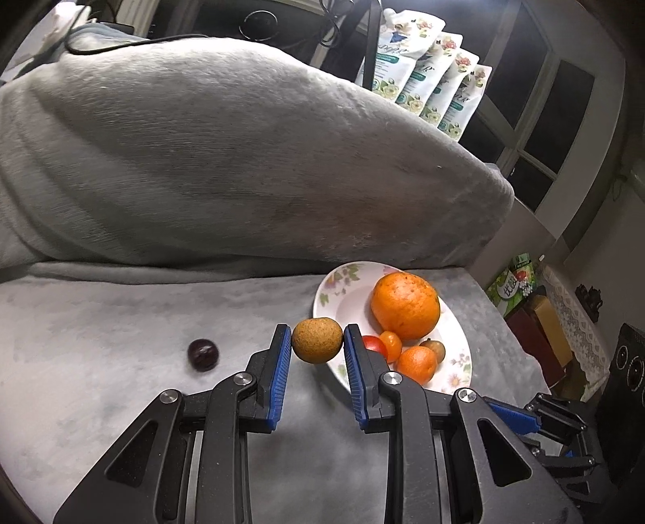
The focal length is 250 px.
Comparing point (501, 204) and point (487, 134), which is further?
point (487, 134)

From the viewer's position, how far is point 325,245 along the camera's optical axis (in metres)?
0.24

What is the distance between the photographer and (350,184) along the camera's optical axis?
0.647 ft

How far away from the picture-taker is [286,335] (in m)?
0.11

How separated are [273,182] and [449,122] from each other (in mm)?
457

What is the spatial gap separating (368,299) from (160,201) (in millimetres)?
219

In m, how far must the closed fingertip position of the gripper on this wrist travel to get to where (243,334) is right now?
0.09

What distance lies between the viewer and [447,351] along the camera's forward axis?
0.23 meters

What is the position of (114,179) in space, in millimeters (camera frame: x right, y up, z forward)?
(-136, 59, 116)

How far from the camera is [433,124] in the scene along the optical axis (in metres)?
0.39

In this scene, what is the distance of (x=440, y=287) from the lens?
35.1 centimetres

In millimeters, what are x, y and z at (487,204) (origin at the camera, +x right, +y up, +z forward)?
(273, 102, 323)

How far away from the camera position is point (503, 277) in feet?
2.08

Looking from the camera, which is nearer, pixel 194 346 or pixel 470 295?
pixel 194 346

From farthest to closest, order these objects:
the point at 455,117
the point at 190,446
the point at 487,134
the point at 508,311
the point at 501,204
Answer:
the point at 487,134 > the point at 508,311 > the point at 455,117 > the point at 501,204 > the point at 190,446

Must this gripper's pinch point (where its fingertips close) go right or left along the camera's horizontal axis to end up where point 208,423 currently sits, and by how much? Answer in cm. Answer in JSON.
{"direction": "left", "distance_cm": 3.1}

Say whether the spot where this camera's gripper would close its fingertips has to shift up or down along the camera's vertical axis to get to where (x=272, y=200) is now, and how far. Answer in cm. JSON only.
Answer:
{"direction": "up", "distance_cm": 8.5}

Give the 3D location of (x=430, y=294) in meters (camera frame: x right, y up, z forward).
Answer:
(0.108, -0.025, 0.219)

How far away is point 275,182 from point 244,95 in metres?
0.07

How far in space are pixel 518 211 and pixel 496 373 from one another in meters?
0.38

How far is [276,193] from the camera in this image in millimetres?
175

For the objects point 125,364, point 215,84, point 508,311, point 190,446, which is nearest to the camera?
point 190,446

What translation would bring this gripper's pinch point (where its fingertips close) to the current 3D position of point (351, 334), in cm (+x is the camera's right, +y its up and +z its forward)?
(1.6, 0.4, -1.9)

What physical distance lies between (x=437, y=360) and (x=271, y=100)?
10.26 inches

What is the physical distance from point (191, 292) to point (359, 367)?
173 mm

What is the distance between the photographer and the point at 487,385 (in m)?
0.23

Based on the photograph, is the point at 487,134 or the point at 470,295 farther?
the point at 487,134
